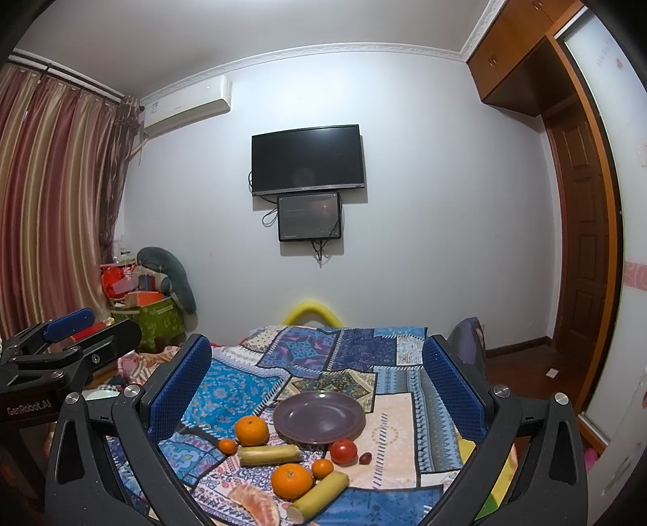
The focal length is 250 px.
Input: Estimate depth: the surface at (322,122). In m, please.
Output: approx. 1.499 m
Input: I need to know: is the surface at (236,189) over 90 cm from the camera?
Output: yes
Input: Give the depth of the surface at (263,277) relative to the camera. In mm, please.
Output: approx. 1660 mm
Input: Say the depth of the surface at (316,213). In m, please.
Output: approx. 1.497 m
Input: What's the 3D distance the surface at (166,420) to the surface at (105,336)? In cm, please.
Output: approx. 19.4 cm
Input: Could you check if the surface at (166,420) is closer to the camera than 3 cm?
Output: no
